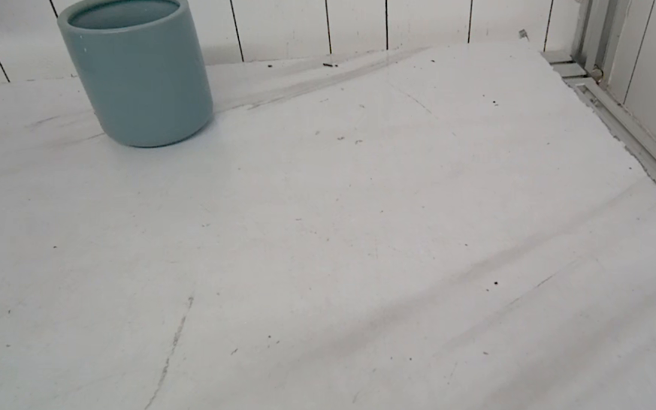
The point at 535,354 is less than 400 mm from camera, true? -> yes
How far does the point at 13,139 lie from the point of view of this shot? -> approximately 396 mm
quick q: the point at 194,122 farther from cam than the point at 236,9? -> no
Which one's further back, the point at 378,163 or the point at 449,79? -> the point at 449,79
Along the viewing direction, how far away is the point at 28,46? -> approximately 463 mm
